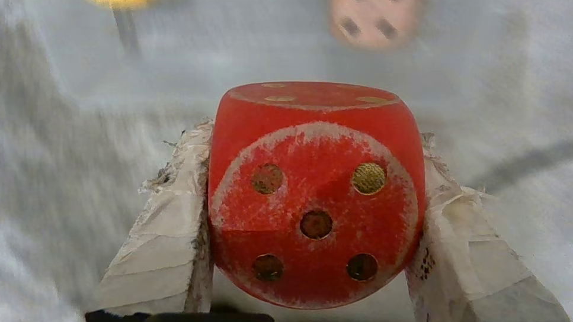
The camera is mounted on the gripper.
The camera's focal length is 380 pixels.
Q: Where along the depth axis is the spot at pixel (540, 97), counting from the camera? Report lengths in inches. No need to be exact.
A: The spot at pixel (540, 97) sits 12 inches from the camera.
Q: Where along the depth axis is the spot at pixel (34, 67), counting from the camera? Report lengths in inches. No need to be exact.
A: The spot at pixel (34, 67) sits 13 inches from the camera.
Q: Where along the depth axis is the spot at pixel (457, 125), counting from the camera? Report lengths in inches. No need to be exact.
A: The spot at pixel (457, 125) sits 13 inches from the camera.
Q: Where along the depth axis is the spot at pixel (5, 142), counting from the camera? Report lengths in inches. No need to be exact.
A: The spot at pixel (5, 142) sits 15 inches from the camera.
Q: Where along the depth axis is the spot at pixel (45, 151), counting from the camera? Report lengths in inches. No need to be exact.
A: The spot at pixel (45, 151) sits 15 inches from the camera.
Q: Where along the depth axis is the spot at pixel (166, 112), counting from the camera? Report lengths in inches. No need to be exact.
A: The spot at pixel (166, 112) sits 13 inches from the camera.
